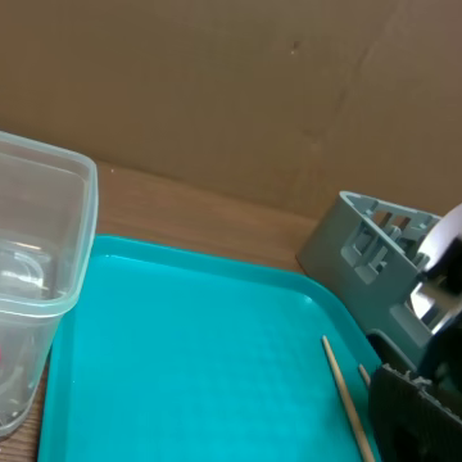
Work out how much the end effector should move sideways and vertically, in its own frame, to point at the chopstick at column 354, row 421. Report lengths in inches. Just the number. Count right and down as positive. (5.7, 8.2)
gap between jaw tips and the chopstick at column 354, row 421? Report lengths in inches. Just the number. 11.8
